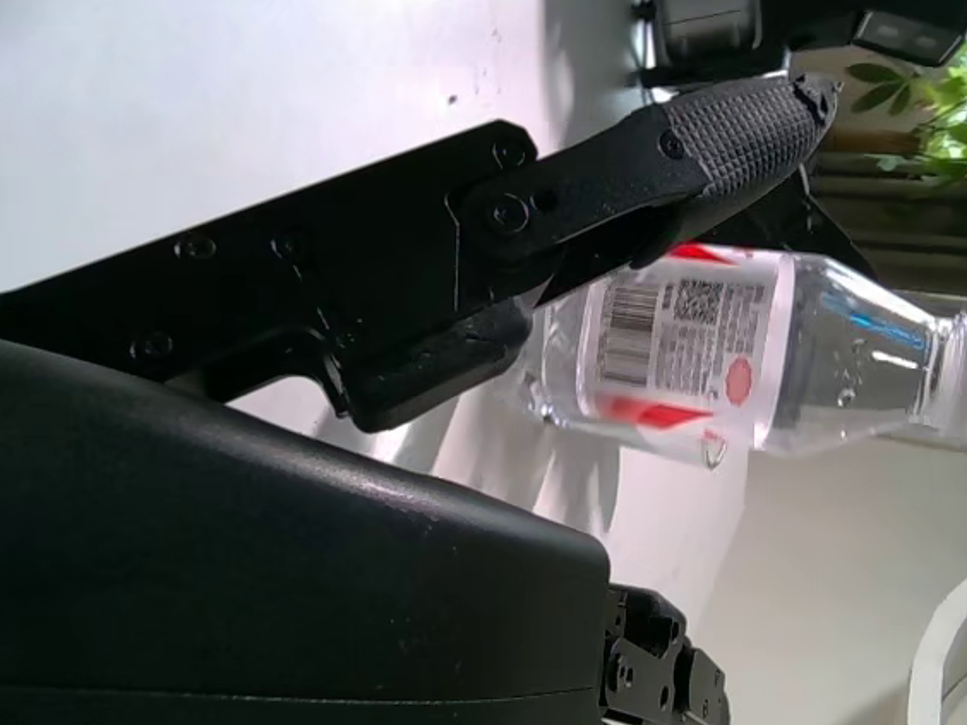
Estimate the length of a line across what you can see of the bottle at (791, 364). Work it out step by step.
Actual size ≈ 4.9 cm
Endpoints: (783, 454), (802, 255)
Size in the image = sqrt((802 - 783)^2 + (454 - 255)^2) = 200 px
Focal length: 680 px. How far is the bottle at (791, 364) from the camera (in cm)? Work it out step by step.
Depth = focal length * actual size / size in the image = 680 * 4.9 / 200 = 16.7 cm
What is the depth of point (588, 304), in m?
0.17
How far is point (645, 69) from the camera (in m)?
0.35
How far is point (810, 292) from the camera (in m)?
0.16
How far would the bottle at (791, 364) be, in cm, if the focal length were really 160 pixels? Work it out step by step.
Depth = focal length * actual size / size in the image = 160 * 4.9 / 200 = 3.9 cm
